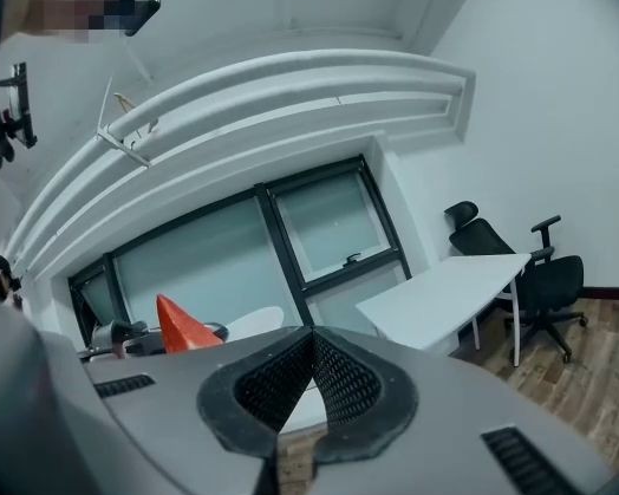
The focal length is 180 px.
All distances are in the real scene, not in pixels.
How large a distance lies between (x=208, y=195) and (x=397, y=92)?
161.9cm

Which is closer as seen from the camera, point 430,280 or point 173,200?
point 430,280

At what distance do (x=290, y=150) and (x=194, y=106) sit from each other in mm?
615

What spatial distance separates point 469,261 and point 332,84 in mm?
1273

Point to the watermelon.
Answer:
[181, 325]

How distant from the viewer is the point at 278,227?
1.269 meters

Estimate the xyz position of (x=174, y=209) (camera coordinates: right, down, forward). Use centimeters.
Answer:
(-98.3, -26.9, 110.7)

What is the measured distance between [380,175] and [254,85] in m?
1.024

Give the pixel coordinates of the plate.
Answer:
[254, 323]

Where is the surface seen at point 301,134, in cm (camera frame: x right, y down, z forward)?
(-5.6, -78.4, 110.8)

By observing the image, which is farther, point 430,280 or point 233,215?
point 233,215

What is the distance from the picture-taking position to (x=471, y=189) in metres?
1.167

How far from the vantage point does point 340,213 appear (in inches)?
55.00

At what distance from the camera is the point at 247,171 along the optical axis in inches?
41.64

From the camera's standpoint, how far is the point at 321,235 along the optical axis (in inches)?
54.23

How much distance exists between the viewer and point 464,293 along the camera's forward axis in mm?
563

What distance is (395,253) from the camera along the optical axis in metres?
1.344

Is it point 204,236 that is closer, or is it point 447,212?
point 447,212

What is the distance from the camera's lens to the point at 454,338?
1.043 metres
